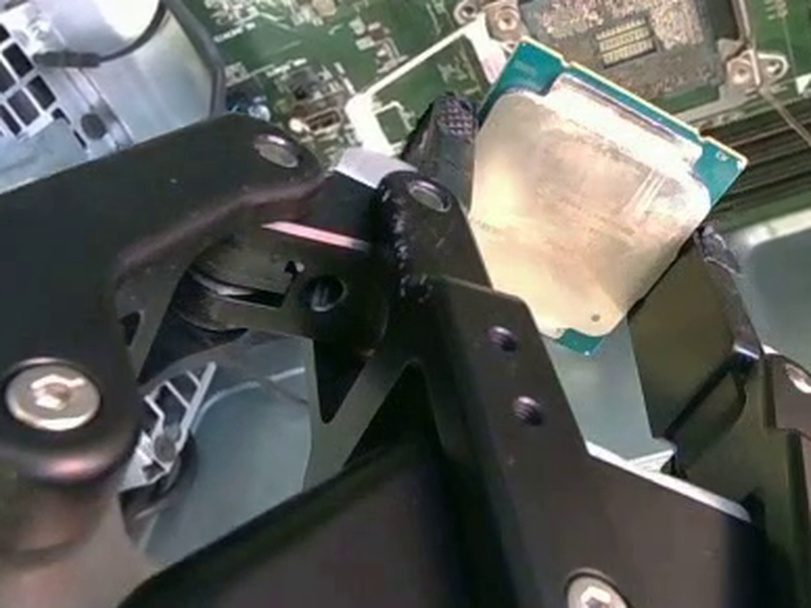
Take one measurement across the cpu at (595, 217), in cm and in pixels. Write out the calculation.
Actual size ≈ 4.1 cm
Opposite edges: (475, 149), (672, 261)
Apparent size = √((672 - 475)² + (261 - 149)²) = 227 px
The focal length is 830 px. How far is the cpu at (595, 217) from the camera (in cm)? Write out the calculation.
Distance from the camera = focal length · actual size / apparent size = 830 · 4.1 / 227 = 15.0 cm
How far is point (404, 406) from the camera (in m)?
0.090
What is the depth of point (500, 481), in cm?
6.8
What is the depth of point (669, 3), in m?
0.278
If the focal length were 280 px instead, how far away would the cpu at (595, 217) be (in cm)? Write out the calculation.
Distance from the camera = focal length · actual size / apparent size = 280 · 4.1 / 227 = 5.1 cm
